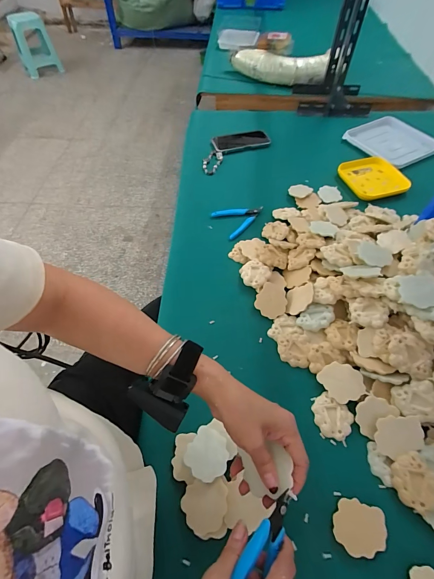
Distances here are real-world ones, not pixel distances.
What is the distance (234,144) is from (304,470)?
851 millimetres

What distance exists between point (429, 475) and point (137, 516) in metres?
0.371

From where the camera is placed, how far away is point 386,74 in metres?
1.222

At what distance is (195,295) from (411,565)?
0.490 metres

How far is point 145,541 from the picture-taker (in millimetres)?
300

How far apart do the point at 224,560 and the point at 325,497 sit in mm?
206

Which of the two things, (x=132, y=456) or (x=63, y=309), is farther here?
(x=132, y=456)

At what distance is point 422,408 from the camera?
418mm

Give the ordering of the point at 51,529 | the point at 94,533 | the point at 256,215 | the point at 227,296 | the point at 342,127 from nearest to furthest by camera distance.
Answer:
the point at 51,529 → the point at 94,533 → the point at 227,296 → the point at 256,215 → the point at 342,127

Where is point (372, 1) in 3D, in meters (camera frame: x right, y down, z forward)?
(0.796, -1.472, 1.513)

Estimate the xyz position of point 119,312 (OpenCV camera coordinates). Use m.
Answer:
(-0.101, 0.024, 0.307)

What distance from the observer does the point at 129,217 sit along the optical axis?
176.7cm

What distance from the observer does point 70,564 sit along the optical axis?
17.4cm

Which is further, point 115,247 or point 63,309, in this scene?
point 115,247

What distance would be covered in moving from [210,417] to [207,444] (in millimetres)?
39

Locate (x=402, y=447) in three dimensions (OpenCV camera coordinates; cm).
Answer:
(25.8, 22.0, 41.1)

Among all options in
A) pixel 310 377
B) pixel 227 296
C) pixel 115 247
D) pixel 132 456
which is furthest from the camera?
pixel 115 247

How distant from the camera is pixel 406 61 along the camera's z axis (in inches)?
48.59

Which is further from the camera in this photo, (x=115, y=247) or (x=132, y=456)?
(x=115, y=247)

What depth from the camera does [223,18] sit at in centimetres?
153.0

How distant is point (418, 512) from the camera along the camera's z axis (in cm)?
37.7

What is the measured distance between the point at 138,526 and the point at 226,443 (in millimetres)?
151

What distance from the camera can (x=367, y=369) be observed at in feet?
1.505
